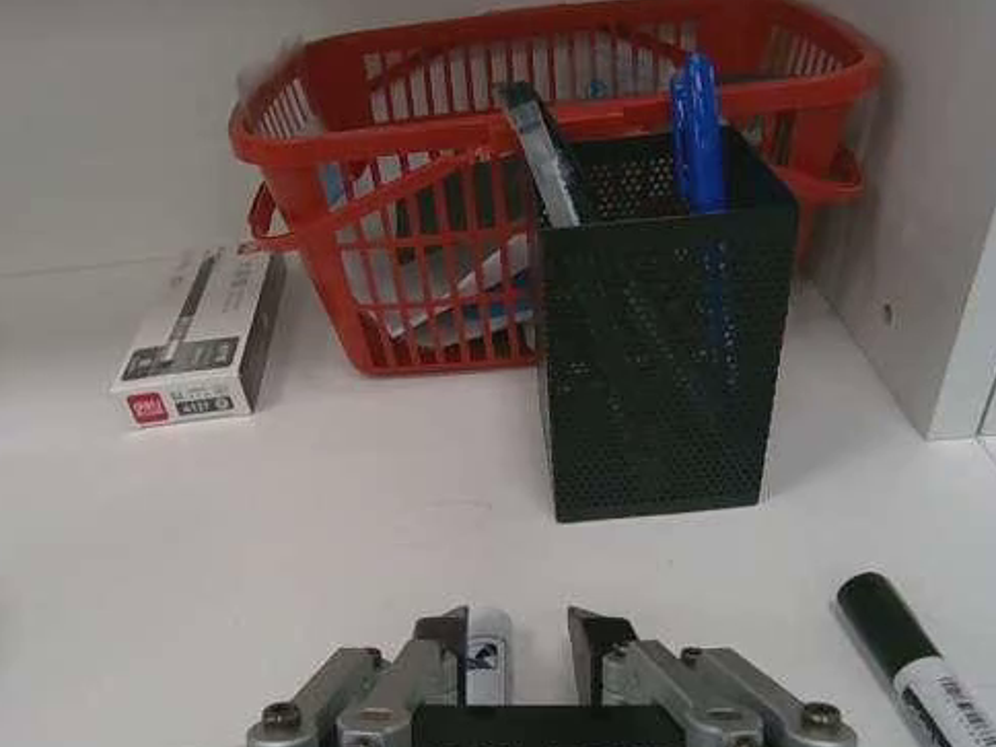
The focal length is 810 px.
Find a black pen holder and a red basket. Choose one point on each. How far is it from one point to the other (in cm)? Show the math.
Black pen holder: pixel (663, 301), depth ≈ 23.0 cm
Red basket: pixel (379, 140), depth ≈ 27.9 cm
Difference across the image ≈ 10.9 cm
Depth difference = 27.9 − 23.0 = 4.9 cm
Distance = √(difference across the image² + depth difference²) = √(10.9² + 4.9²) = 12.0 cm
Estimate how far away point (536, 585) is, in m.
0.263
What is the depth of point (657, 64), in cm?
42.6
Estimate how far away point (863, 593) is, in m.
0.231
